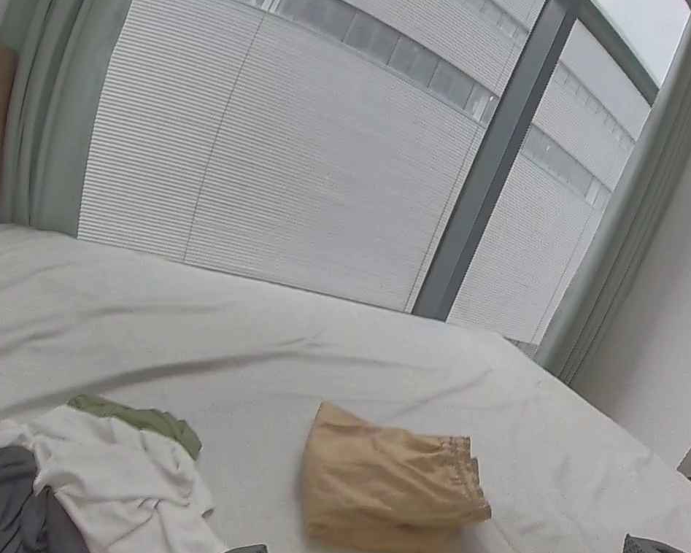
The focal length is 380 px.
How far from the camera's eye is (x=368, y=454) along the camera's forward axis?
1.463 feet

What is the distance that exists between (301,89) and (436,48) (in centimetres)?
52.4

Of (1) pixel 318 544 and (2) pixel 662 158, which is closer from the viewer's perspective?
(1) pixel 318 544

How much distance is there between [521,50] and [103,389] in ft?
5.89

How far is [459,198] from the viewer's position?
1.56m

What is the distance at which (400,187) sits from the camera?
145.8 cm

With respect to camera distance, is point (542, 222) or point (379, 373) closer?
point (379, 373)

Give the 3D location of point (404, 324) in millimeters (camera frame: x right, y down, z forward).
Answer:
(201, 162, 1290)

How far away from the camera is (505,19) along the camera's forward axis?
4.422 feet

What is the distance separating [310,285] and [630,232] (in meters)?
1.63

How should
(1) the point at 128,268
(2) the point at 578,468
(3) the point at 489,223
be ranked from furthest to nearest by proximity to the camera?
(3) the point at 489,223, (1) the point at 128,268, (2) the point at 578,468

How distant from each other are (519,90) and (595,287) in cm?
103.2

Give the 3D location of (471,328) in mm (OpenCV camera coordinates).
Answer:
(552, 222, 1603)

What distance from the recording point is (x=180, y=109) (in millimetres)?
1149

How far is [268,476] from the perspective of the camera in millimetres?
432

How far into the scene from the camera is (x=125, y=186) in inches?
45.38

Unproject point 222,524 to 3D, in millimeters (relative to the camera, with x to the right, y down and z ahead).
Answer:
(-142, 248, 342)

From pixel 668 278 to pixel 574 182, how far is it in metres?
0.76

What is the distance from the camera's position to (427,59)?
1.32 m

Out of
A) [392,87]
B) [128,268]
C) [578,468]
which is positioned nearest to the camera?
[578,468]

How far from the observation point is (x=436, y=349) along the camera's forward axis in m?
1.14

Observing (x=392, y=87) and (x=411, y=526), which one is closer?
(x=411, y=526)

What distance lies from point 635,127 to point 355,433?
217.2 cm
